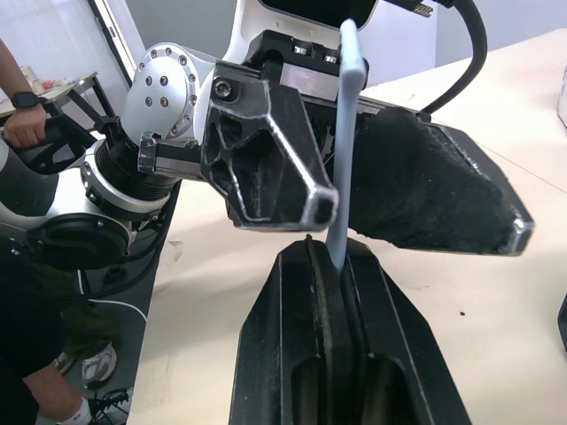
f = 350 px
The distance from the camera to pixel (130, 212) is 0.251 m.
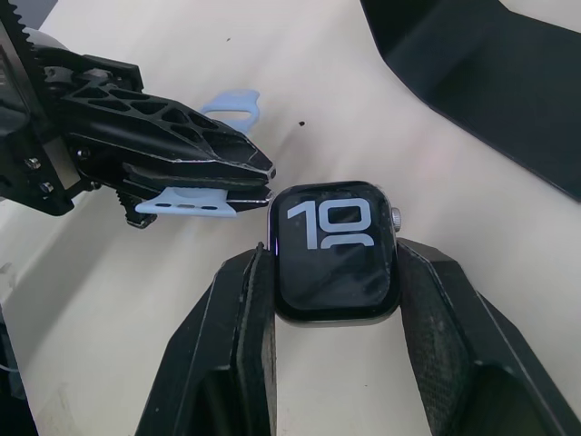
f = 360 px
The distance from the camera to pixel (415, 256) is 0.085 m.
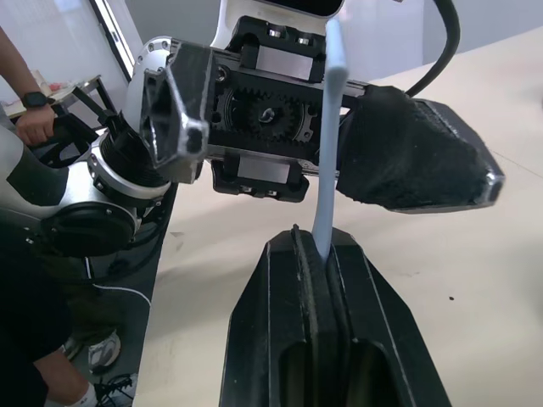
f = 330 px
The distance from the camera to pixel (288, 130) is 0.122 m.
